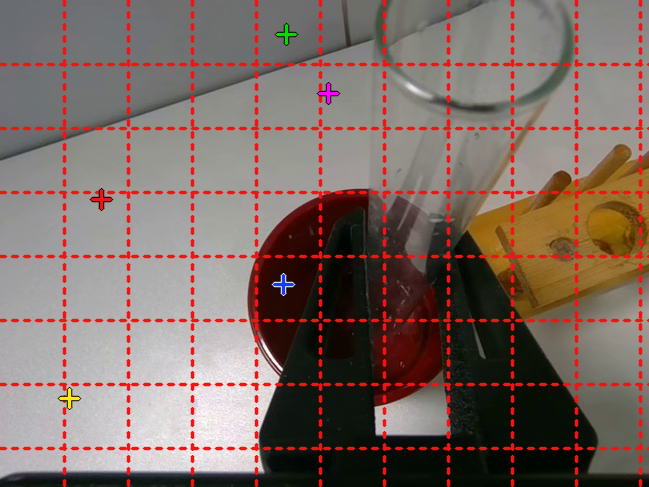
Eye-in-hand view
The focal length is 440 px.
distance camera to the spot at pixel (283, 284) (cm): 18.7
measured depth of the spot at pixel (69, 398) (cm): 25.5
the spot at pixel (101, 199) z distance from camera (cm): 29.5
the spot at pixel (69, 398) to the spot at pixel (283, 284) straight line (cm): 15.9
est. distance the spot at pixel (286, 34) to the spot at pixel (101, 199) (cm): 16.3
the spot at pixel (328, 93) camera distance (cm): 29.9
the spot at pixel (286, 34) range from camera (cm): 28.8
